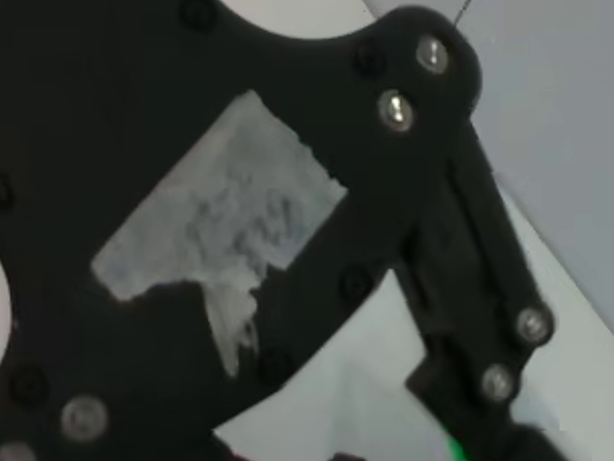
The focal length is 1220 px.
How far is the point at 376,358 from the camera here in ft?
1.474

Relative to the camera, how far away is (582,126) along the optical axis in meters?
0.534

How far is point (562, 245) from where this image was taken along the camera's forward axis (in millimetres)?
557

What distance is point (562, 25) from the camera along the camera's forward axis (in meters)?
0.533

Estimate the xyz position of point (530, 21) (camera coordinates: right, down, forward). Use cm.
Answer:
(10.1, -9.5, 55.1)

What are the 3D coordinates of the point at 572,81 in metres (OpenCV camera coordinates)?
(0.117, -0.066, 0.534)

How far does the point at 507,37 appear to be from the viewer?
565 millimetres

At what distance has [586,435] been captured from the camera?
18.86 inches

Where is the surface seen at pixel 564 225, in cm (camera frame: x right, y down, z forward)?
(11.8, -0.2, 55.5)

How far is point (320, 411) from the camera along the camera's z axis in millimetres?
418

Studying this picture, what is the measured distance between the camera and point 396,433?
42.6 cm

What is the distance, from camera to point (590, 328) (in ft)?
1.757
